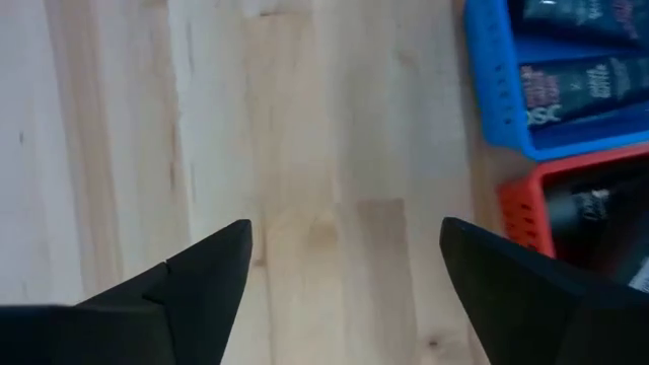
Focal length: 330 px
How far across, left or right, is the blue basket near [553, 76] from the jaws? Right by 121 mm.
Would the hand remain short of the blue basket near [553, 76] following a 50 mm forward move along its axis? Yes.
